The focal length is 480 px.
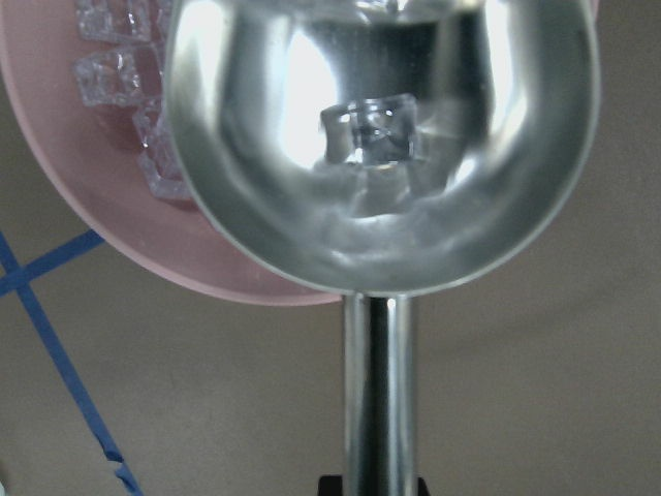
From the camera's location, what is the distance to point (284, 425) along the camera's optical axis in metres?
0.274

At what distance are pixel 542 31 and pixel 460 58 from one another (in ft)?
0.068

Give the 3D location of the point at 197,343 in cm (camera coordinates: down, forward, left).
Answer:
(5.6, 27.4, 7.7)

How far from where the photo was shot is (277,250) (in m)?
0.118

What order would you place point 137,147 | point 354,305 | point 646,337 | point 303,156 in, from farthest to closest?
point 646,337 > point 137,147 > point 303,156 > point 354,305

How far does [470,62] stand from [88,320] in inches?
9.95

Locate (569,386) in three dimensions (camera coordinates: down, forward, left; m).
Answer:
(0.075, 0.255, -0.127)

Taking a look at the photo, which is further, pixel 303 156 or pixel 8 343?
pixel 8 343

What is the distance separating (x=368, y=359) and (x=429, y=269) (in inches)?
1.07

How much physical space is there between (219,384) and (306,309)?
0.069m

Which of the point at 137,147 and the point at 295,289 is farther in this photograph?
the point at 137,147

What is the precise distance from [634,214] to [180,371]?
0.850 feet

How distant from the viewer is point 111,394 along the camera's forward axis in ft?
0.932

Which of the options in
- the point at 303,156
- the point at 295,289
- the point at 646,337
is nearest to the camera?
the point at 303,156

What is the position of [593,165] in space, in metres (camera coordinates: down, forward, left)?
(-0.040, 0.239, -0.131)

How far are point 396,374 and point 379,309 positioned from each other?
0.015 metres

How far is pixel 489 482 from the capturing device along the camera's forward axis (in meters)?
0.266

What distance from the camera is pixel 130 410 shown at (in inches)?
11.19

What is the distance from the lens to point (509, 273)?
25.0cm

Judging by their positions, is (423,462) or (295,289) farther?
(423,462)

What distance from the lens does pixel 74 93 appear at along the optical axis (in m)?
0.197

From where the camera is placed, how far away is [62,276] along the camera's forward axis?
278 millimetres

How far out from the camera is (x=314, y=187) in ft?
0.420
